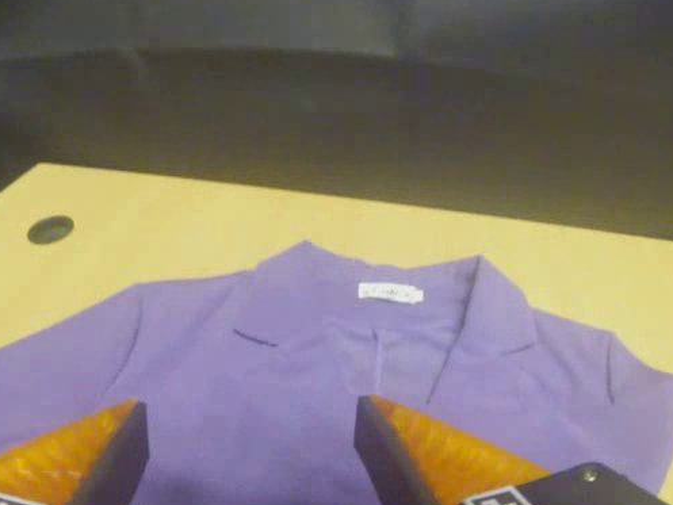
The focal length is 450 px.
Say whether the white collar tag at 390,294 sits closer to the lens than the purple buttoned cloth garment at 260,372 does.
no
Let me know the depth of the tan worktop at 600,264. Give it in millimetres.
387
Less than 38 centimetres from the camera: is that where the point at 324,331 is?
yes
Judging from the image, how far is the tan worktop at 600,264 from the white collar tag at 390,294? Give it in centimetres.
23.7
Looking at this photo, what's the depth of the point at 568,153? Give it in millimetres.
388
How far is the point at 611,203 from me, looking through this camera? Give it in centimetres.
41.9
